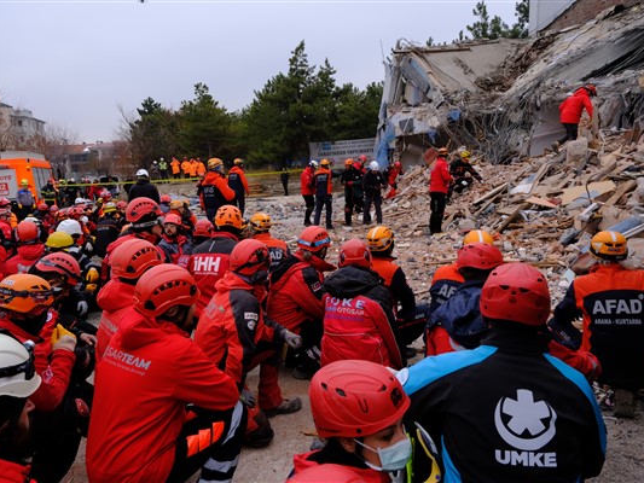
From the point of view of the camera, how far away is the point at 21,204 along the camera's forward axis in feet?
41.6

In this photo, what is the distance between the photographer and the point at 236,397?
8.50ft

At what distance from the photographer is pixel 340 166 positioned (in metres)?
26.8

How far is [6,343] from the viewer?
1.66 metres

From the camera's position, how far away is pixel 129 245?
3.57 meters

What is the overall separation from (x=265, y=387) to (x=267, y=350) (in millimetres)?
513

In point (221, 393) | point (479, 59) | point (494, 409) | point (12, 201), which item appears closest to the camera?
point (494, 409)

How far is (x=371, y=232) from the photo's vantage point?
4.66 meters

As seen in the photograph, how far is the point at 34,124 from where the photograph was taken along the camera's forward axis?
68755mm

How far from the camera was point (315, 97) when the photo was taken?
28045mm

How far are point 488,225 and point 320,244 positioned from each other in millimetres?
7025

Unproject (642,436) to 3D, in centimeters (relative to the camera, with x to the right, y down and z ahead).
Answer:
(253, 154, 357)

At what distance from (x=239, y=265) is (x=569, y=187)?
8747 millimetres

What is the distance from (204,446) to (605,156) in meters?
10.5

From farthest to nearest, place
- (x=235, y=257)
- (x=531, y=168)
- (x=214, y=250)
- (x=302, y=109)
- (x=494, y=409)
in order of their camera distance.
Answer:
(x=302, y=109)
(x=531, y=168)
(x=214, y=250)
(x=235, y=257)
(x=494, y=409)

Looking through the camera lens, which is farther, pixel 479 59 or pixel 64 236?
pixel 479 59

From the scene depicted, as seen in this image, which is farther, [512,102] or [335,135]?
[335,135]

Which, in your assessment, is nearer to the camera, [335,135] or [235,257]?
[235,257]

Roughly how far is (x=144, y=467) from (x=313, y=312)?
2.21 m

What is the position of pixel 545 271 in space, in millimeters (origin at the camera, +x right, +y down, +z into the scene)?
(3622, 479, 7312)

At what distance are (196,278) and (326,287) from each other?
1.70 m

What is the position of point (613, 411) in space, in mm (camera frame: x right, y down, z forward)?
(2502, 1459, 3880)

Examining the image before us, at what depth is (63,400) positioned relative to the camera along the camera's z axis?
2.95m
